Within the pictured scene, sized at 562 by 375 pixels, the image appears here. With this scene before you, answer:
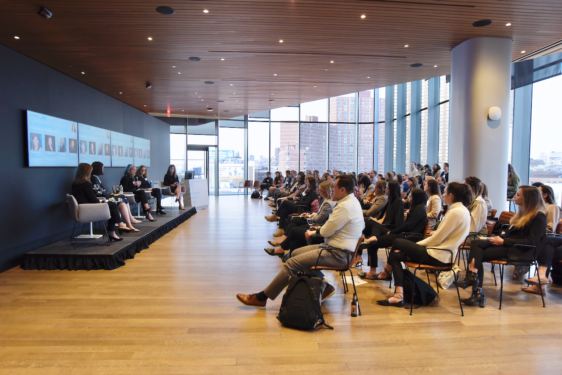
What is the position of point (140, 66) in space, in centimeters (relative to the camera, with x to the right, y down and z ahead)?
(-285, -247, 697)

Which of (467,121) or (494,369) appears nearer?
(494,369)

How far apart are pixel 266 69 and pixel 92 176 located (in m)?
4.18

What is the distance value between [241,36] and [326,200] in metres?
3.00

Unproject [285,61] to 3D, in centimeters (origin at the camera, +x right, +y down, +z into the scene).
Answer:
(9, -255, 695)

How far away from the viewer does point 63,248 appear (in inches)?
211

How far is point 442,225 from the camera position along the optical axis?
3.40 meters

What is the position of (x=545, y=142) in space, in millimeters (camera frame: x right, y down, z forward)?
(6268, -1070, 8117)

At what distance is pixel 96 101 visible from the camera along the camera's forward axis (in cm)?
846

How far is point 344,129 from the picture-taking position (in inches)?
691

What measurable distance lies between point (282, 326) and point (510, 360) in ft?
5.81

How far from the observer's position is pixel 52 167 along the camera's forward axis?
629cm

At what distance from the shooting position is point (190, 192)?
1128 cm

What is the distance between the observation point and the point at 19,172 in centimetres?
536

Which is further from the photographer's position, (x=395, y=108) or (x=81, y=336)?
(x=395, y=108)

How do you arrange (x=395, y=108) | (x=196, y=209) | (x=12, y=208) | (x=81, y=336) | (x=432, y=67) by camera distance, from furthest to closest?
(x=395, y=108)
(x=196, y=209)
(x=432, y=67)
(x=12, y=208)
(x=81, y=336)

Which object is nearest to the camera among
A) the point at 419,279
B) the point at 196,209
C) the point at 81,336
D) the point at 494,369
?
the point at 494,369

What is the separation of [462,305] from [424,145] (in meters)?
10.9

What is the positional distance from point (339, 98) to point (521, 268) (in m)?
14.2

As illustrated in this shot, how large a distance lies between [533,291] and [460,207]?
1.60m

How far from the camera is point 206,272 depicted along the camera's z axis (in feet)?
15.5

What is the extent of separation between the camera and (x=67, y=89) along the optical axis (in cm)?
702

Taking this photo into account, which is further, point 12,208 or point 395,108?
point 395,108
